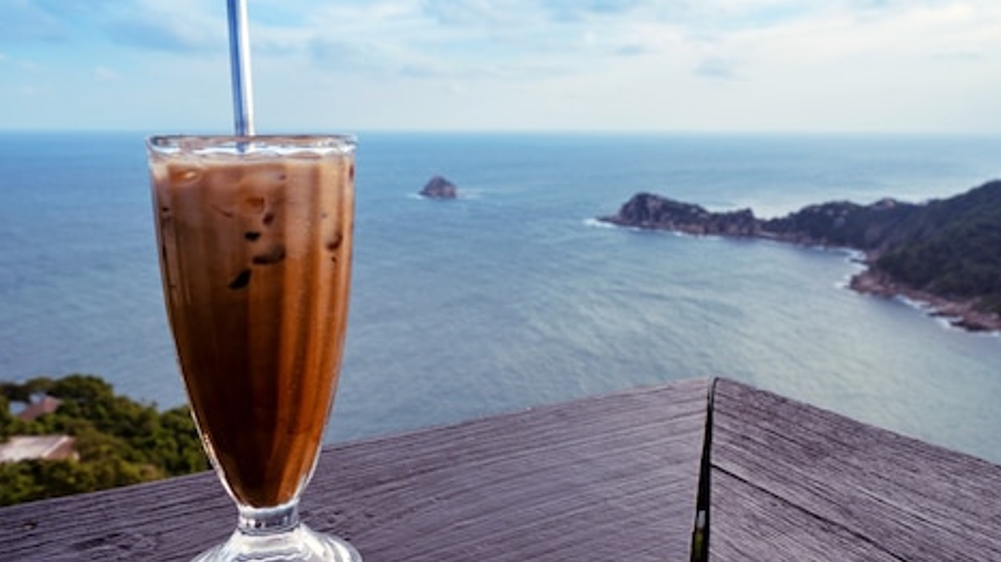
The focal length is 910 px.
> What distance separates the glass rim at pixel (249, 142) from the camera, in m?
0.332 metres
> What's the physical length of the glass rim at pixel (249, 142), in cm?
7.7 centimetres
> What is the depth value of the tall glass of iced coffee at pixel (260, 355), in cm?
35.4 centimetres
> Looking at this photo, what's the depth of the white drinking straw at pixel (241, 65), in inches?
14.6 inches
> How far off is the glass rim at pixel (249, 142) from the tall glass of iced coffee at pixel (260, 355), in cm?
8.3 centimetres
